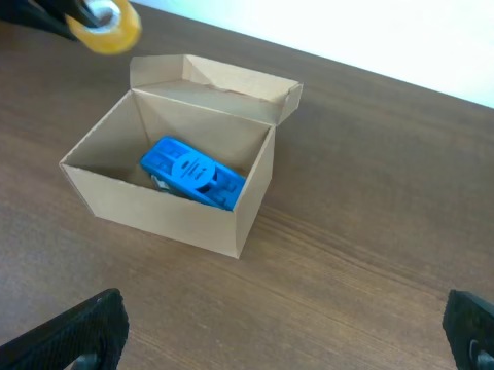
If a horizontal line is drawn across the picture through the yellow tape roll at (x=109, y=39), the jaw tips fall below it.
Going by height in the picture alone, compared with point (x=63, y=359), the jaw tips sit higher.
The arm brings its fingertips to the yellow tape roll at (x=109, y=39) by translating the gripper 158 millimetres to the left, 66 millimetres up and 243 millimetres forward.
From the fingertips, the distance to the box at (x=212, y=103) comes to 379 millimetres.
